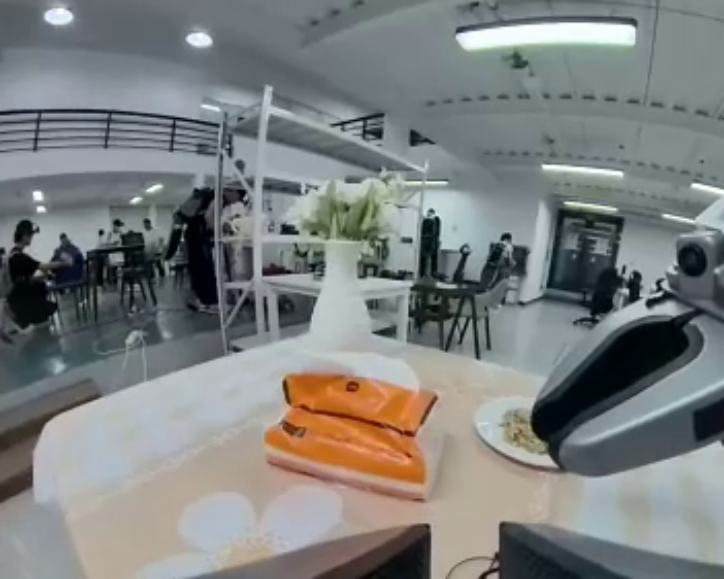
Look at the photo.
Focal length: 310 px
the spot at [685, 149] to the spot at [593, 460] depth separation (m): 2.50
measured depth of the spot at [395, 425] (m): 0.23
the spot at [213, 526] camera distance (m): 0.20
further back: the spot at [665, 114] or the spot at [605, 153]: spot at [605, 153]
distance from the spot at [213, 526] to the spot at [685, 149] (m): 5.17
